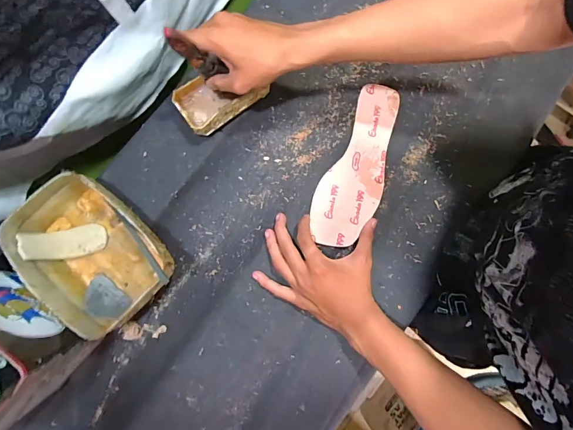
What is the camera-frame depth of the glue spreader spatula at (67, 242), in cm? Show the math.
Edges: (17, 250), (108, 237)
Real size parallel to the image plane ≈ 11.6 cm
Size in the image = √((108 − 17)² + (250 − 237)²) = 92 px
Focal length ≈ 340 px
Distance from the camera = focal length × real size / size in the image = 340 × 11.6 / 92 = 42.9 cm
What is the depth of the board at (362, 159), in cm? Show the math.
Edges: (394, 89), (322, 246)
Real size parallel to the image plane ≈ 24.6 cm
Size in the image = √((394 − 322)² + (246 − 89)²) = 173 px
Distance from the camera = focal length × real size / size in the image = 340 × 24.6 / 173 = 48.3 cm
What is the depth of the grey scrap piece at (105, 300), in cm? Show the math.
Edges: (90, 282), (124, 313)
Real size parallel to the image plane ≈ 5.8 cm
Size in the image = √((124 − 90)² + (313 − 282)²) = 46 px
Distance from the camera = focal length × real size / size in the image = 340 × 5.8 / 46 = 42.9 cm
